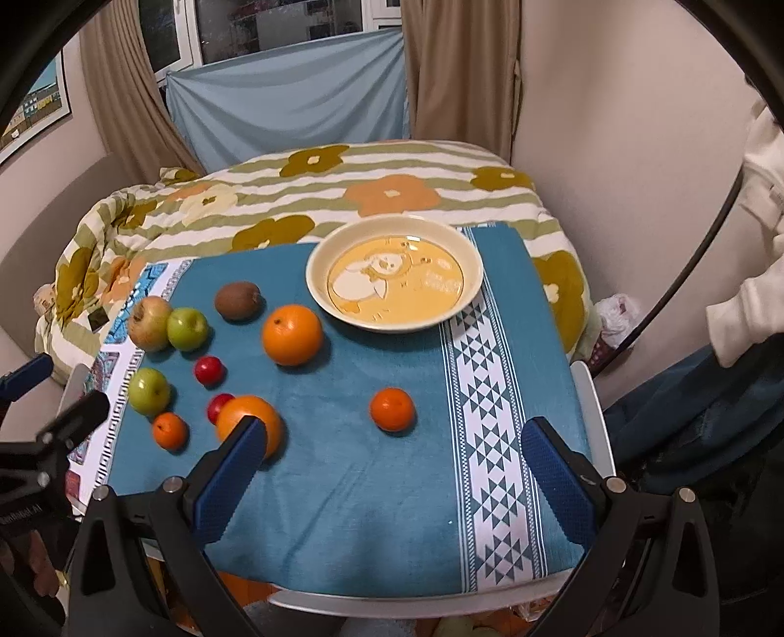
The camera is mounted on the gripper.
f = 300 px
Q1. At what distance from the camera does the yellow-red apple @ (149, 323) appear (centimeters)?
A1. 27.1

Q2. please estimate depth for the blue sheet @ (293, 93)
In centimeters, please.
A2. 108.7

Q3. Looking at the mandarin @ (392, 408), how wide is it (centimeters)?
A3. 3.7

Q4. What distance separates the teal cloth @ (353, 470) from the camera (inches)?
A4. 9.1

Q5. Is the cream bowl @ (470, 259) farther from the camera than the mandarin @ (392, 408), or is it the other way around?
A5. cream bowl

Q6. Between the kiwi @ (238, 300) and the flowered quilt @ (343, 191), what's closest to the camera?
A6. kiwi

